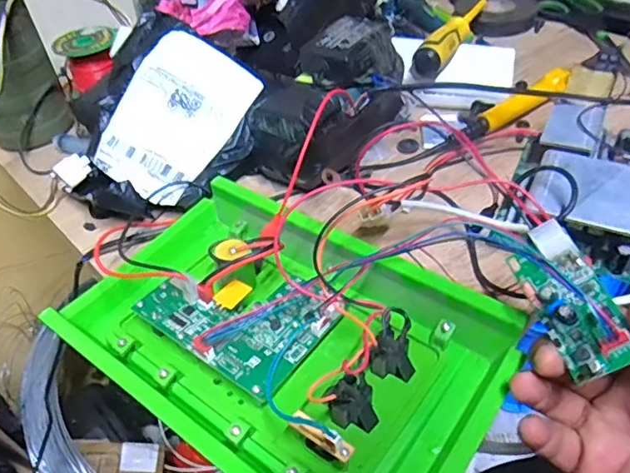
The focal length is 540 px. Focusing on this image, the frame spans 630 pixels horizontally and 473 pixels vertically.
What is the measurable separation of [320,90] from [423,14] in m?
0.274

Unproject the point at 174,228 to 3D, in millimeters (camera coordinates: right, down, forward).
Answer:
(-114, -6, 432)

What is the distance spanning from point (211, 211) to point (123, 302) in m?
0.102

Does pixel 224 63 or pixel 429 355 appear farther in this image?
pixel 224 63

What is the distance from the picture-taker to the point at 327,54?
43.3cm

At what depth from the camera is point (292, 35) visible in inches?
22.22

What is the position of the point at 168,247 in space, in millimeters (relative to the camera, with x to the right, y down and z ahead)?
(-118, 9, 429)

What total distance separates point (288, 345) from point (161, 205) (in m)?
0.184

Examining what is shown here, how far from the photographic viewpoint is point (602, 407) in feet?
1.000

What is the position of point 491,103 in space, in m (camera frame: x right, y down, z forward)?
(0.167, -0.126, 0.521)

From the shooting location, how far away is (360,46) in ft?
1.448

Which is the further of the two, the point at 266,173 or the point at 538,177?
the point at 266,173

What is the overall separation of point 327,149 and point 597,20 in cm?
43.5

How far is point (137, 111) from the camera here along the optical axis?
0.464m

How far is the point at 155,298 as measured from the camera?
0.351 meters

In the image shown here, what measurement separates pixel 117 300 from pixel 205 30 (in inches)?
10.62

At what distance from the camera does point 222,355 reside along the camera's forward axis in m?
0.316

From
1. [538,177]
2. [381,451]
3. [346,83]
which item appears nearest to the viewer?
[381,451]

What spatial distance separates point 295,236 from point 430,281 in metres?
0.107

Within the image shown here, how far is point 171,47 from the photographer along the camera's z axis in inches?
18.50

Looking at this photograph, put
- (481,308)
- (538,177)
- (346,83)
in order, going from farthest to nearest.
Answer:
1. (346,83)
2. (538,177)
3. (481,308)

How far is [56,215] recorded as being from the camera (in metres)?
0.465

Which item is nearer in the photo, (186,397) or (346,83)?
(186,397)
